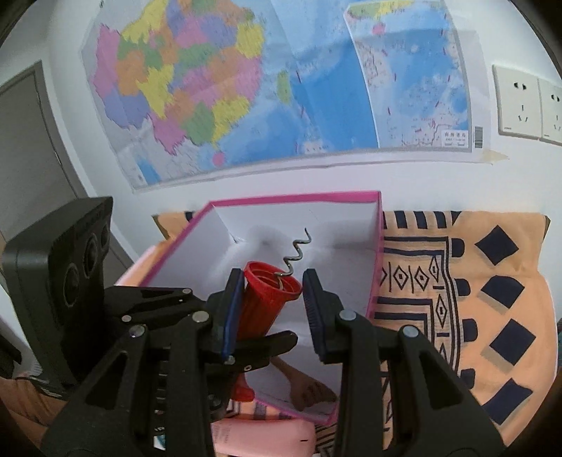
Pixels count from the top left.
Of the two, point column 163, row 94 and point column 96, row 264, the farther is point column 163, row 94.
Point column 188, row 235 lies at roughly 0.343 m from the camera.
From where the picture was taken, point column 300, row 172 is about 0.322 m away.
